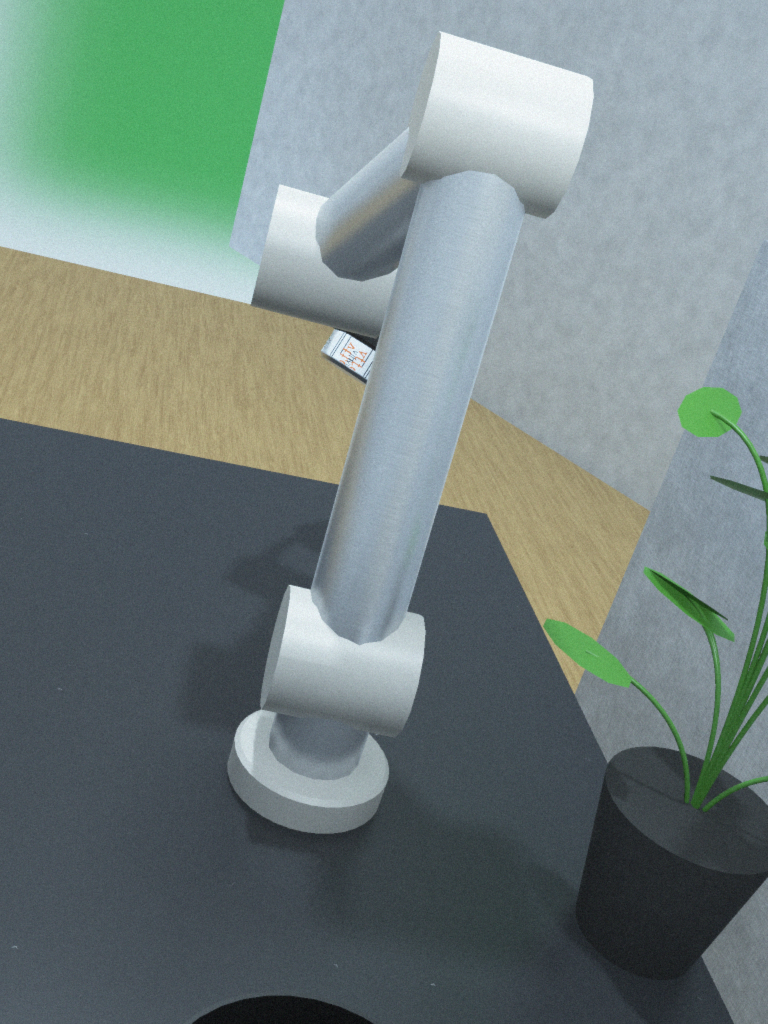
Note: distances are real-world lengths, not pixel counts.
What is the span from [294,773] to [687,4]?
3548mm

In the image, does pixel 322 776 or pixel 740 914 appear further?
pixel 740 914

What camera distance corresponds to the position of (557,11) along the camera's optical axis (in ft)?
13.693

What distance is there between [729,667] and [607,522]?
8.057 ft

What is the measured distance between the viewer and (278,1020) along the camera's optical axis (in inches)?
26.67

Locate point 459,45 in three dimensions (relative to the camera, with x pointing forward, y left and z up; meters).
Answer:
(0.795, -0.051, 0.315)

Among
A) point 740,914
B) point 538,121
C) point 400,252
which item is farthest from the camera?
point 740,914

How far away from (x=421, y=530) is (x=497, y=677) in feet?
1.302

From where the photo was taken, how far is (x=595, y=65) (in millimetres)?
4073

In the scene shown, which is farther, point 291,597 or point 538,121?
point 291,597

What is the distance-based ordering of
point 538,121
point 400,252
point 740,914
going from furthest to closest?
point 740,914 → point 400,252 → point 538,121

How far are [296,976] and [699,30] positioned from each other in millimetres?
3655

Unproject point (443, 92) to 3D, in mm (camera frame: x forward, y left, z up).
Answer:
(781, -39, 278)

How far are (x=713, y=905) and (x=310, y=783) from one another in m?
0.318

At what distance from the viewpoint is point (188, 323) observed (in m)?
4.483

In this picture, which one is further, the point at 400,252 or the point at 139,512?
the point at 139,512

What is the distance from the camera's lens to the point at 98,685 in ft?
3.410

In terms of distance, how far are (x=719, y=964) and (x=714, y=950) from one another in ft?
0.058

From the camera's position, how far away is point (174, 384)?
3871 mm

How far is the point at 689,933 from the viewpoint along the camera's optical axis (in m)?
0.872

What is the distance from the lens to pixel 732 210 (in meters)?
3.735

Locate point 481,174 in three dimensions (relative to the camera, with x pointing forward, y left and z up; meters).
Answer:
(0.809, -0.067, 0.232)

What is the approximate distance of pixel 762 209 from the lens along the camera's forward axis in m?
3.659
